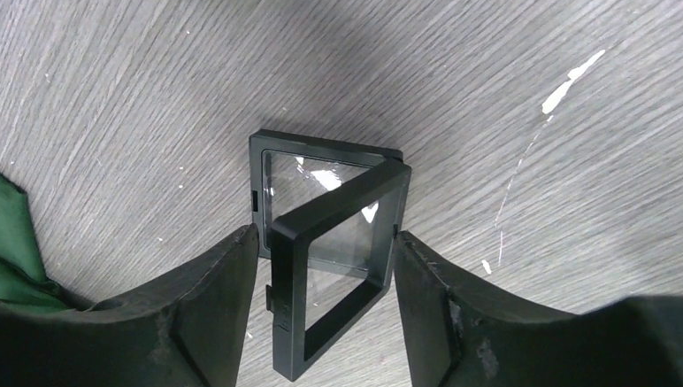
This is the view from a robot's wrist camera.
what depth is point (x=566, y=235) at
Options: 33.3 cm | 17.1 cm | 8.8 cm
17.1 cm
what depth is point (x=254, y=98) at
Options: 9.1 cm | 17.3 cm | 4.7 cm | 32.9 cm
17.3 cm
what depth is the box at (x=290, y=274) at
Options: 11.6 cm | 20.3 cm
11.6 cm
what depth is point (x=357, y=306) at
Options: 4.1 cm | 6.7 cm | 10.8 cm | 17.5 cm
17.5 cm
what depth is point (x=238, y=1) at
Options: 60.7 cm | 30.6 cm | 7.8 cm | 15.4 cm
15.4 cm
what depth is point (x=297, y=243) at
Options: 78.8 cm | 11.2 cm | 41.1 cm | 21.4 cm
11.2 cm
